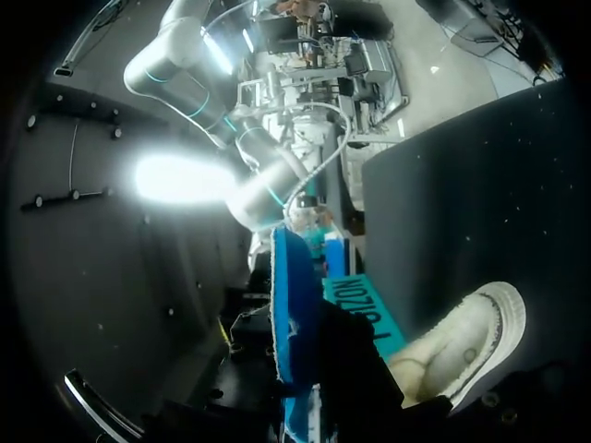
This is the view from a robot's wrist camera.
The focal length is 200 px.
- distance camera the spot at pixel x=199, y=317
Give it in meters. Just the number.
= 3.05
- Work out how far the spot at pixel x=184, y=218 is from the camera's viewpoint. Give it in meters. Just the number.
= 3.04
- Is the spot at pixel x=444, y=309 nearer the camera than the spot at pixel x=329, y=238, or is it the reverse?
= spot at pixel x=444, y=309
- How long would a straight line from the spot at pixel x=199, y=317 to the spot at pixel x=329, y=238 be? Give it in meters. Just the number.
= 3.03
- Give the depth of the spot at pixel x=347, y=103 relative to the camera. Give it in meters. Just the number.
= 2.61
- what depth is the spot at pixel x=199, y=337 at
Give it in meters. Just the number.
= 2.89
